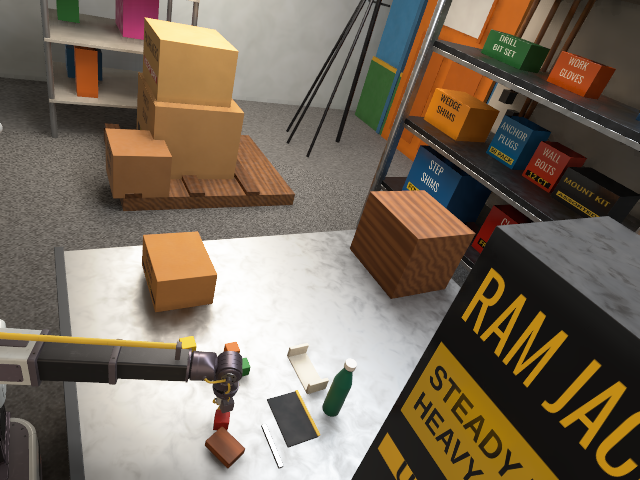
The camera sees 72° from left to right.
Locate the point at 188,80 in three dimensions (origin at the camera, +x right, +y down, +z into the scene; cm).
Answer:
(-100.2, -121.6, 333.3)

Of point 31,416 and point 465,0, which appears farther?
point 465,0

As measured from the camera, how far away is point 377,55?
253.61 inches

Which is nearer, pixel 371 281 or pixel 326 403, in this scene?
pixel 326 403

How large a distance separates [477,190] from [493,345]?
2.27 meters

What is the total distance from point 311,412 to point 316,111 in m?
5.76

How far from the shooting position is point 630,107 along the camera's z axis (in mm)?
2410

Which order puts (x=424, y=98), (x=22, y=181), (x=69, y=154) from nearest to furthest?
(x=22, y=181), (x=69, y=154), (x=424, y=98)

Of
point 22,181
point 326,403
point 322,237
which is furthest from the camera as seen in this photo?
point 22,181

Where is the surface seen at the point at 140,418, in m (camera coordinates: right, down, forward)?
(-0.483, 0.480, 1.176)

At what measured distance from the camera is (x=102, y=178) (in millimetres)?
3622

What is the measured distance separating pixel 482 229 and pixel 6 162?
141.69 inches

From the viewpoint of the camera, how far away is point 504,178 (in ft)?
8.02

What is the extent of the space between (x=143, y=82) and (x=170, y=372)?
316.9cm

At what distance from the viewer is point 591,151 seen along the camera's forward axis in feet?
8.69

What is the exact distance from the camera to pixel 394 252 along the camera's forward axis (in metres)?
1.83

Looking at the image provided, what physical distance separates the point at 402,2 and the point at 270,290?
18.244 feet

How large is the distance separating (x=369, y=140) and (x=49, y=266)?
441.8 cm

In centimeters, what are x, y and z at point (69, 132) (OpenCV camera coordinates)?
(-235.4, -101.0, 410.9)

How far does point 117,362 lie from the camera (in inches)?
40.66

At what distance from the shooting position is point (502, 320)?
0.71 meters

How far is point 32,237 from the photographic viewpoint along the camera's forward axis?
9.362 feet

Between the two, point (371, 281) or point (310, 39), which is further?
point (310, 39)
